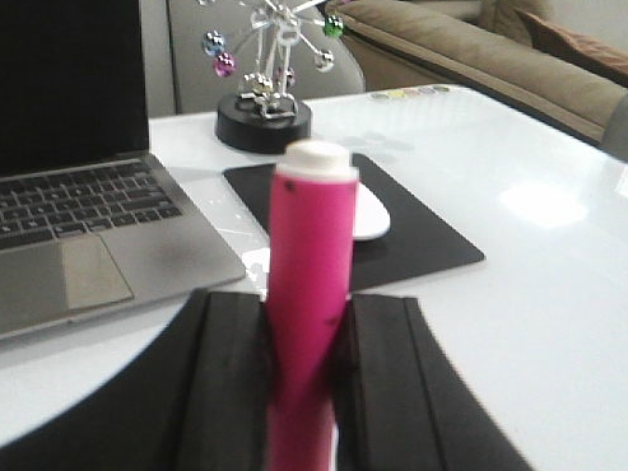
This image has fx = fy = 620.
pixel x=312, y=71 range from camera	874 millimetres
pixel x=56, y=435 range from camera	74 millimetres
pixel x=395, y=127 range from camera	748 millimetres
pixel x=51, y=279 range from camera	422 millimetres
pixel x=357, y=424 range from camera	83 millimetres
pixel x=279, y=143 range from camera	643 millimetres
